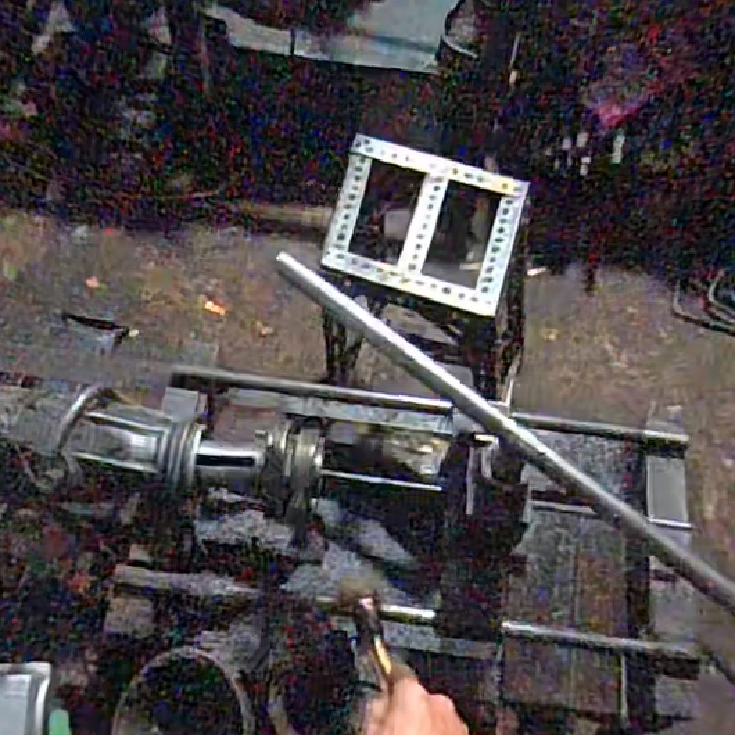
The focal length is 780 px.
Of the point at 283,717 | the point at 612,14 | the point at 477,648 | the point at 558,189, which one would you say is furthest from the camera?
the point at 558,189

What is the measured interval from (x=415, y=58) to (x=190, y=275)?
2.197ft

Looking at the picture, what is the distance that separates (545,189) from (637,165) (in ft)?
0.64

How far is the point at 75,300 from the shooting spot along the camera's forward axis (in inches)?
64.42

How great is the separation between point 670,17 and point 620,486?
1.06 m

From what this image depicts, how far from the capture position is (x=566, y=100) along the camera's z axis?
1.56 meters

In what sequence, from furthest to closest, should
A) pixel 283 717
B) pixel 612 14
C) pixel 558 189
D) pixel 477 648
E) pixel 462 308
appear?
pixel 558 189 > pixel 612 14 > pixel 462 308 > pixel 477 648 > pixel 283 717

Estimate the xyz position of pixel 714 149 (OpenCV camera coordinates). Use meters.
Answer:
(0.728, -0.457, 1.623)

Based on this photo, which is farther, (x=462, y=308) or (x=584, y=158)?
(x=584, y=158)

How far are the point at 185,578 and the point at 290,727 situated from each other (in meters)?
0.16

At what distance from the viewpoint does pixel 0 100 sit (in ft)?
5.70

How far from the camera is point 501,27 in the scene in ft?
5.14

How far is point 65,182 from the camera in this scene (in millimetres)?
1743

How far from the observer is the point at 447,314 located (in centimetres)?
111.7

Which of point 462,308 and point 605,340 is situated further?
point 605,340

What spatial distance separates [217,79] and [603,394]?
1.08 m

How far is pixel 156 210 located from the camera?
175.5 cm

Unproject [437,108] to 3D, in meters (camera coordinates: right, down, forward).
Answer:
(0.151, -0.559, 1.674)

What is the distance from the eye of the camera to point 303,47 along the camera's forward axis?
5.411 ft

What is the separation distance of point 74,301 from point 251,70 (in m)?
0.63

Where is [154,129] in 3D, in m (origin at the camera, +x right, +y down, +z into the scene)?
(-0.483, -0.539, 1.758)

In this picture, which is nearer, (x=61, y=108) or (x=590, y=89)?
(x=590, y=89)

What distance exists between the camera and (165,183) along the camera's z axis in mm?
1772
